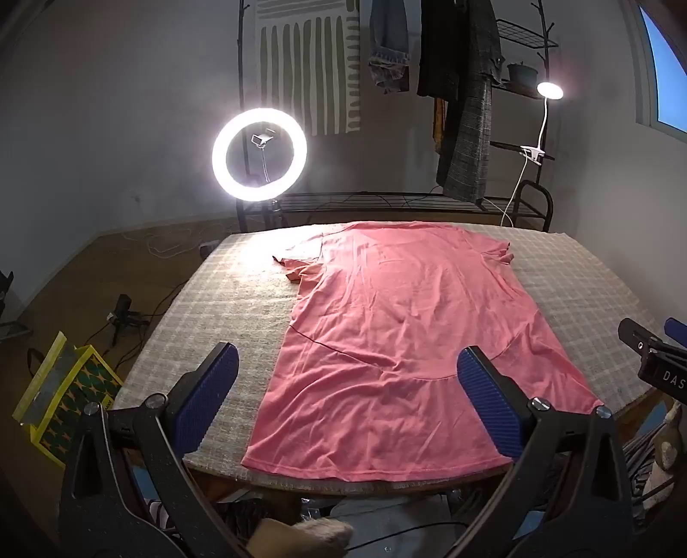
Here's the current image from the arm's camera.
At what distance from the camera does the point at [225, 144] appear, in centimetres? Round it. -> 52 centimetres
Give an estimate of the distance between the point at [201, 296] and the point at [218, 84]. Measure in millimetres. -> 1283 millimetres
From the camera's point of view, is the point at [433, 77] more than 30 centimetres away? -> yes
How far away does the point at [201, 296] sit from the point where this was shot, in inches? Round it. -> 20 inches
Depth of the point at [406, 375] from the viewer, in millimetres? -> 336 millimetres
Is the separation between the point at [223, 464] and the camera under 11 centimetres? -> no
